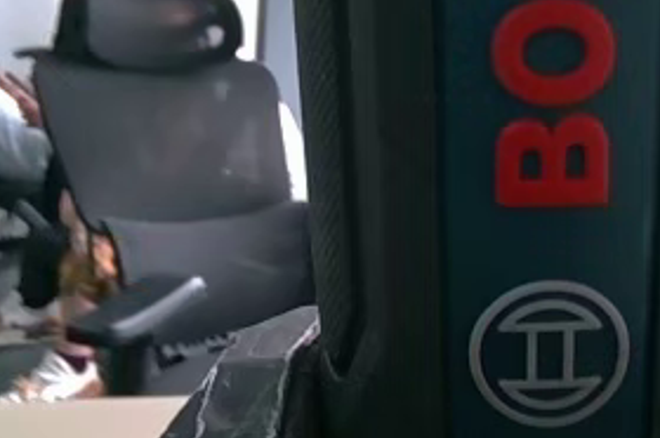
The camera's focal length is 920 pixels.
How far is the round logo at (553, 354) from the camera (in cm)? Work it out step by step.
Physical size ≈ 1.2 cm
Endpoints: (470, 354), (628, 354)
Apparent size = 628 - 470 = 158 px
Depth = focal length × physical size / apparent size = 920 × 1.2 / 158 = 7.0 cm
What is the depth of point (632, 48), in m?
0.063
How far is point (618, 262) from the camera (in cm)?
6.6
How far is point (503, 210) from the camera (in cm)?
6.5
